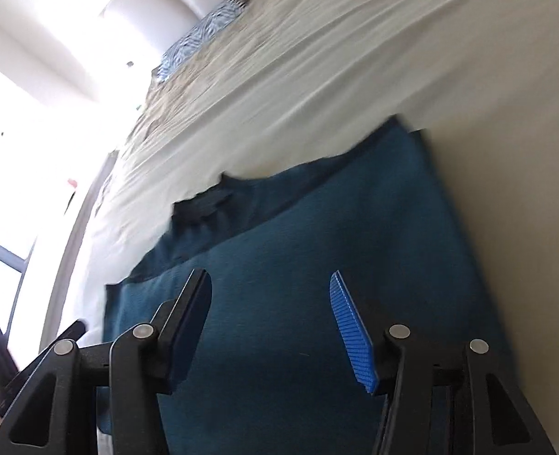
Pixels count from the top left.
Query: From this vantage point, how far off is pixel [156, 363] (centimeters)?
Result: 6.7 cm
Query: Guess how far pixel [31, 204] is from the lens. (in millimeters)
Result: 2034 mm
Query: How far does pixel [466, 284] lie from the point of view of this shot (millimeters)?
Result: 144 mm
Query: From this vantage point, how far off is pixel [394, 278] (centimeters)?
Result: 17.7 cm
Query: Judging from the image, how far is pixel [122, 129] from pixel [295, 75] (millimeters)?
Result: 2399 mm
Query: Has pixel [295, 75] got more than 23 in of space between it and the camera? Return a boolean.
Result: false
